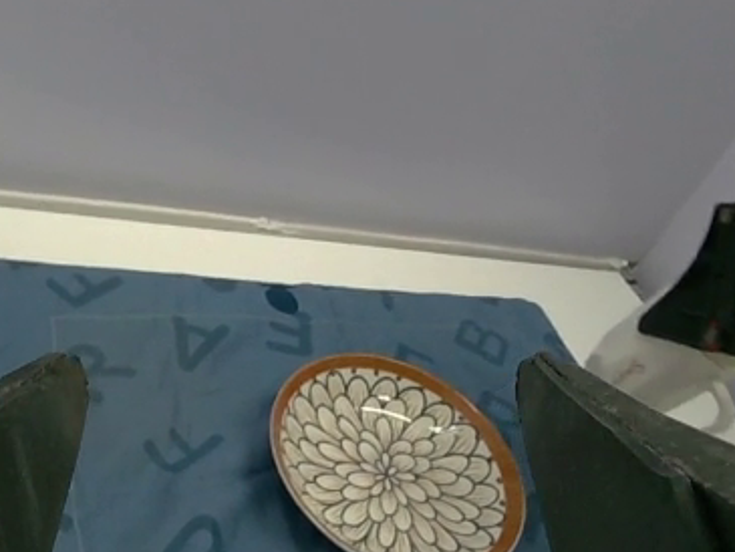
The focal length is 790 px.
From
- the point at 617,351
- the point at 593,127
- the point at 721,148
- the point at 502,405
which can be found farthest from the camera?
the point at 721,148

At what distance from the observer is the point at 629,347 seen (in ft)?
2.039

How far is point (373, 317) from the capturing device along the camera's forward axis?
75.8 centimetres

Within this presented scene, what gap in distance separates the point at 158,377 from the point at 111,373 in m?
0.034

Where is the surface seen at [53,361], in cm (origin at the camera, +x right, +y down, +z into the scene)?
(-5.4, 1.5, 13.4)

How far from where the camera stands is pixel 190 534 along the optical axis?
505 millimetres

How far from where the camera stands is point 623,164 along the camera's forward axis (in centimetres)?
95.3

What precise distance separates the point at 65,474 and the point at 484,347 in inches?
26.73

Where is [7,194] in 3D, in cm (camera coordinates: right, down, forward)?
(-32.1, -7.3, 68.5)

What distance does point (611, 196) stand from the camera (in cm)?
98.8

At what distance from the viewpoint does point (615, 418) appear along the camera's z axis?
0.347ft

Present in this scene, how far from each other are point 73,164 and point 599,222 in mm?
641

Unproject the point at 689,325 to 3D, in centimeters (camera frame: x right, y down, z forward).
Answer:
(22.0, 3.4, 54.7)

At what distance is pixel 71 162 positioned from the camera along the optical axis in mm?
707

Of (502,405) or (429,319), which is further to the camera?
(429,319)

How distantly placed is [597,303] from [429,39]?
1.313ft

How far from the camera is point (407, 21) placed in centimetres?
72.4

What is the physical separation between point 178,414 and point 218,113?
0.293m

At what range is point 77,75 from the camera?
2.147ft

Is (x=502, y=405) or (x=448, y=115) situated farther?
(x=448, y=115)

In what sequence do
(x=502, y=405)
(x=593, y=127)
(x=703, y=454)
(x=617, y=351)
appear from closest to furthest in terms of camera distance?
(x=703, y=454) → (x=617, y=351) → (x=502, y=405) → (x=593, y=127)

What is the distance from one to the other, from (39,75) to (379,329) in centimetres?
37.4

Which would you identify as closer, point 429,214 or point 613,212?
point 429,214
